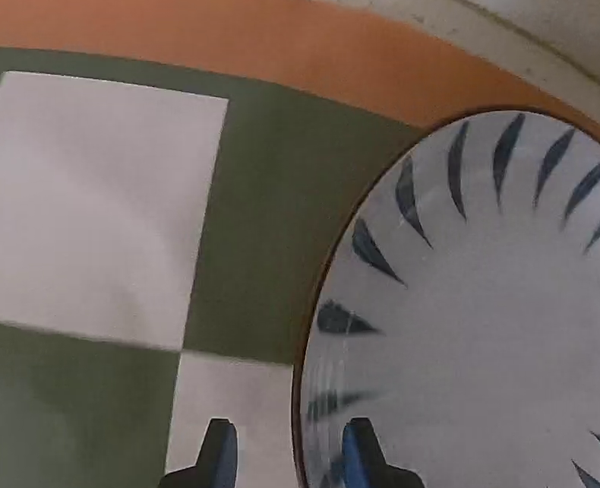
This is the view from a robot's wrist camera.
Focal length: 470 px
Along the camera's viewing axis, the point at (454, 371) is 14.7 cm out.
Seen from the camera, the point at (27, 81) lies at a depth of 13.4 cm.
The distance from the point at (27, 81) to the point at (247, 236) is 9.6 cm.
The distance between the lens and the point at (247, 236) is 14.7 cm.
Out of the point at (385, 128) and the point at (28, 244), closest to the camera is the point at (28, 244).
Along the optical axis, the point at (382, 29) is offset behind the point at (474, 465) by 3.4 cm.
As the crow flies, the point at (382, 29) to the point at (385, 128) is 4.9 cm.
